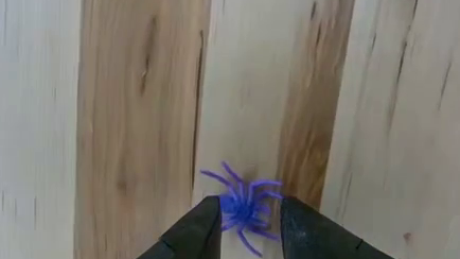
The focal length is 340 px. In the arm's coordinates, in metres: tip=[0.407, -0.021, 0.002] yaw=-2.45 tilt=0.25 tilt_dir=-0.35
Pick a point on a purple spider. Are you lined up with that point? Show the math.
Purple spider: pixel (243, 208)
Going straight down, the gripper lands at: (255, 207)
Gap right in the image ~ -0.005 m
Gap up in the image ~ -0.001 m
Image right, in the arm's axes = (cos(yaw), sin(yaw)) = (cos(-2.45), sin(-2.45)) = (-0.770, -0.638)
Image up, in the arm's axes = (-sin(yaw), cos(yaw)) = (0.638, -0.770)
Move = gap right * image right + gap up * image up = -0.005 * (-0.770, -0.638) + (-0.001) * (0.638, -0.770) = (0.003, 0.004) m
Goal = tip + move = (0.407, -0.021) + (0.003, 0.004) = (0.410, -0.017) m
Distance to move = sqrt(0.003**2 + 0.004**2) = 0.005 m
Lined up (within 0.02 m)? 0.005 < 0.02, so yes
